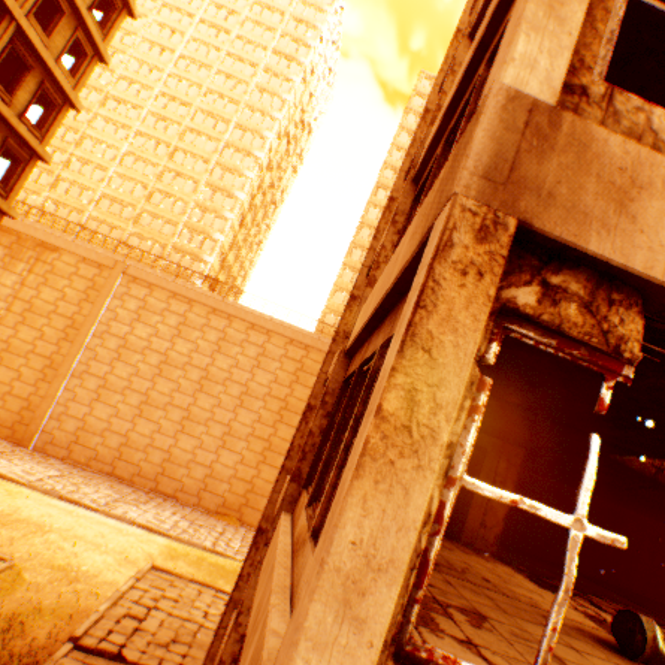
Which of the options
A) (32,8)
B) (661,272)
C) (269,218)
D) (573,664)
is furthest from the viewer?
(269,218)

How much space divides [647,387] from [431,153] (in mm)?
4232

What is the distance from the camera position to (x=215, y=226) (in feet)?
194

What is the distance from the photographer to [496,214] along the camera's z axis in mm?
2178

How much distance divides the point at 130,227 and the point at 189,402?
24.5 m

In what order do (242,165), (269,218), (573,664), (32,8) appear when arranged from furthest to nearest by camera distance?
(269,218) → (242,165) → (32,8) → (573,664)

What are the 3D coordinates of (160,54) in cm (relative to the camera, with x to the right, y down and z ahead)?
(-2151, -3531, 6265)

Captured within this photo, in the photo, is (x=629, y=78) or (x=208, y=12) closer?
(x=629, y=78)

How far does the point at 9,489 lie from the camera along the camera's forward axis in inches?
1273

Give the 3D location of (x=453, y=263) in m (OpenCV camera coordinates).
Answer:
(0.55, -0.31, 2.11)

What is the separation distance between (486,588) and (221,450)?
40.9 m

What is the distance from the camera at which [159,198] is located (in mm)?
59130

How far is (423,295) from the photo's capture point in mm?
2075

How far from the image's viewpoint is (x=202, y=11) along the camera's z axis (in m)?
64.1

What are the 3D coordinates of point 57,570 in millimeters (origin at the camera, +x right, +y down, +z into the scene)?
(-13758, 12010, 25294)

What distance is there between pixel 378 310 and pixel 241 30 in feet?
239

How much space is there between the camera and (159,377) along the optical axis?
151ft

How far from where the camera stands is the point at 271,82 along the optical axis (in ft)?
208

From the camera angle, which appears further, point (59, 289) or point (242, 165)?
point (242, 165)

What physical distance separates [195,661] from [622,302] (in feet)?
79.8

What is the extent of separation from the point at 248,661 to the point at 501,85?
3.61m

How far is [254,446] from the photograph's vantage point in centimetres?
4535
